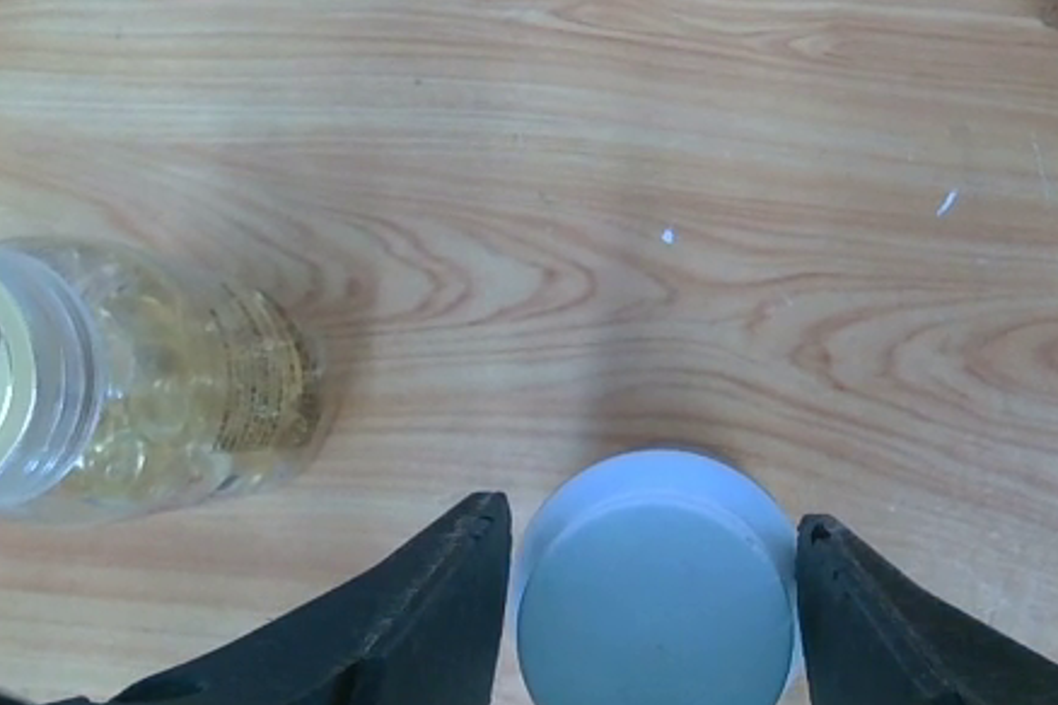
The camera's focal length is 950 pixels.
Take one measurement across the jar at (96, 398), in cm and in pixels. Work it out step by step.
True size ≈ 4.7 cm
Endpoints: (94, 521), (99, 243)
Size in the image = √((99 - 94)² + (521 - 243)²) = 278 px
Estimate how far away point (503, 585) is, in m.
0.142
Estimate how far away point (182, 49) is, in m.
0.223
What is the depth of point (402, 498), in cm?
22.0
